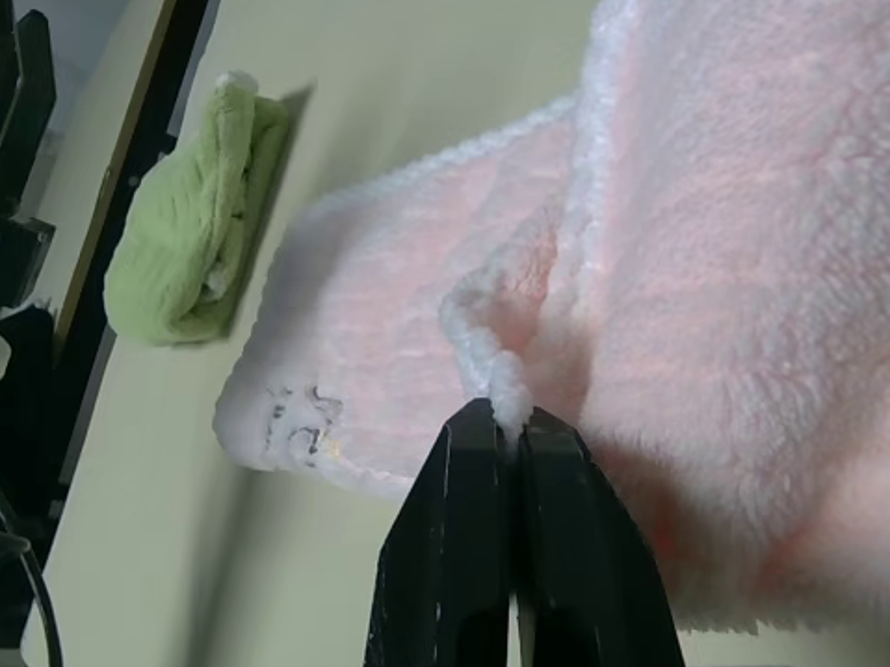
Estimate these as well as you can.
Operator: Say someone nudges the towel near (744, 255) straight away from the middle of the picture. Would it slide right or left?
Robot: Right.
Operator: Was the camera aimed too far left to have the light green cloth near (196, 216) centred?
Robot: No.
